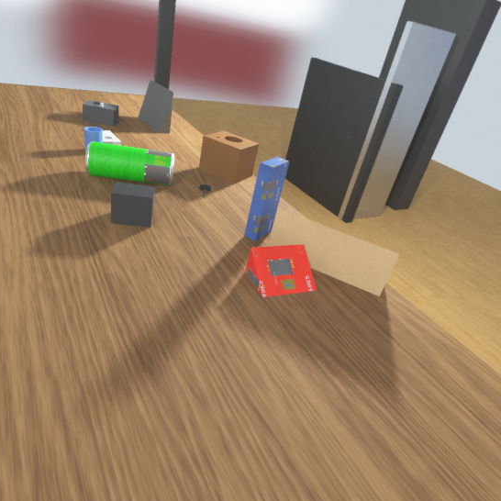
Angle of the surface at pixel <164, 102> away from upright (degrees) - 16 deg
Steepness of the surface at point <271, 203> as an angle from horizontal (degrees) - 90 deg
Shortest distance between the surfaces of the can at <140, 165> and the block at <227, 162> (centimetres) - 8.0 cm
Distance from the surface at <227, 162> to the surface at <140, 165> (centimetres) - 16.3 cm
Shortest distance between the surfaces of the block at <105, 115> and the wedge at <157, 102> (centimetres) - 5.9 cm
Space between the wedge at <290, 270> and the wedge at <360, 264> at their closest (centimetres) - 1.1 cm
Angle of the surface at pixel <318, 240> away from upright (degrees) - 0 deg
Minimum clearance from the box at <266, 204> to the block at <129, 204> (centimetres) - 13.1 cm
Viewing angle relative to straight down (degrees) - 59 deg
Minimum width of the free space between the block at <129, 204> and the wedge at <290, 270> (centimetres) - 14.8 cm
